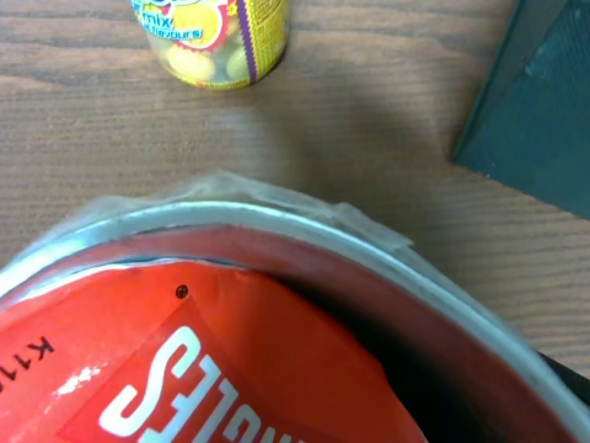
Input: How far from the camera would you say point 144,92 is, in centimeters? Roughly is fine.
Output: 17 centimeters
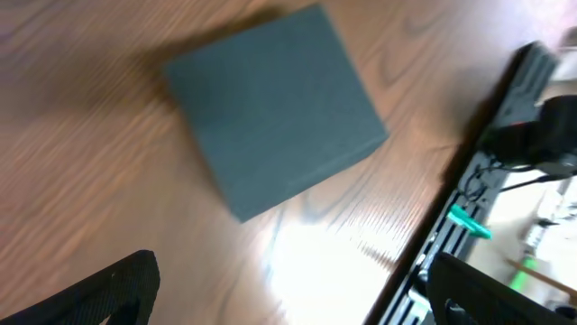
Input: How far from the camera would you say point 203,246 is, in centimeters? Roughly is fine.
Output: 39 centimeters
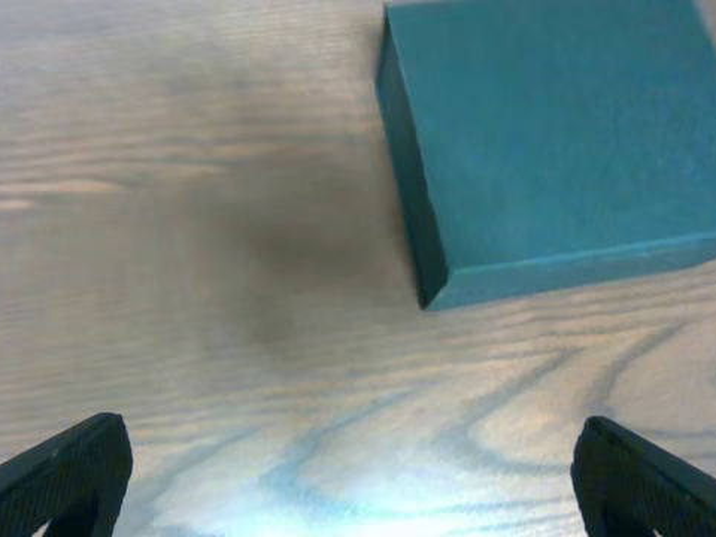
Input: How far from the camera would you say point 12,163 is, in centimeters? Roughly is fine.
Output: 34 centimeters
